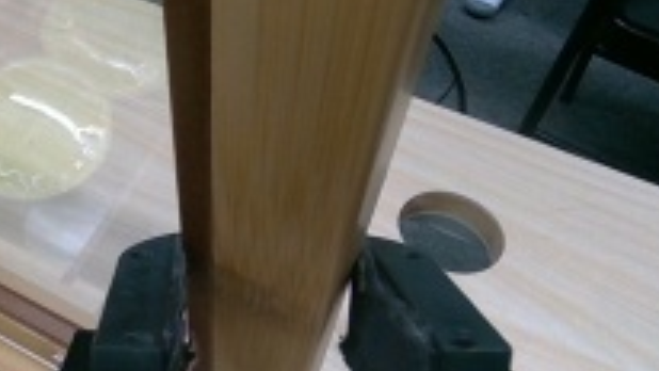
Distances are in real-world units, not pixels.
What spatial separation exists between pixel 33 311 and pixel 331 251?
127mm

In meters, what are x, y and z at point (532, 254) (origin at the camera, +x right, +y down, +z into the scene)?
(0.093, 0.033, 0.344)

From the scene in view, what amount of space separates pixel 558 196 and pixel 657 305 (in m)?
0.07

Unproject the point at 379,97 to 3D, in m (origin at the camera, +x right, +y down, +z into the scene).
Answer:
(0.004, -0.008, 0.068)

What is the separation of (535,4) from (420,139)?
1473 millimetres

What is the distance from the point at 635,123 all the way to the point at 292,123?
1.55 m

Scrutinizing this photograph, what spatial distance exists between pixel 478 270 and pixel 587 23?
77.7cm

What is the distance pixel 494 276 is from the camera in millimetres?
330

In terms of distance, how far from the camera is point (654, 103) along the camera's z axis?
60.94 inches

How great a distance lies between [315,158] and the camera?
0.241 feet

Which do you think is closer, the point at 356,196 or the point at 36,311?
the point at 356,196

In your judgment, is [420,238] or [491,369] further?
[420,238]

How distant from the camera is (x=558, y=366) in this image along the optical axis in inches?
11.93

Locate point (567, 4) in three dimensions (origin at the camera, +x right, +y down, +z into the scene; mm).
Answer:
(537, -412, 1767)

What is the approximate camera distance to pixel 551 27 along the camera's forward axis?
169.2 cm

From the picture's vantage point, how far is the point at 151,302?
0.249ft

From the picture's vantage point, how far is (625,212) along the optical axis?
1.227ft

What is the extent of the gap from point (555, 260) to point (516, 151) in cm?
7.2

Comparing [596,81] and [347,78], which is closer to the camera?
[347,78]

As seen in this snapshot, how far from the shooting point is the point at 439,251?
33.9 cm

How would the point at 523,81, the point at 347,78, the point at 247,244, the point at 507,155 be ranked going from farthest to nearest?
the point at 523,81 > the point at 507,155 > the point at 247,244 > the point at 347,78

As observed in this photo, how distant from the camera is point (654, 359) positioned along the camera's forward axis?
315 mm

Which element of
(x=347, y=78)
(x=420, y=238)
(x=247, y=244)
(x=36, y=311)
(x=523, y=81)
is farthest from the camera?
(x=523, y=81)
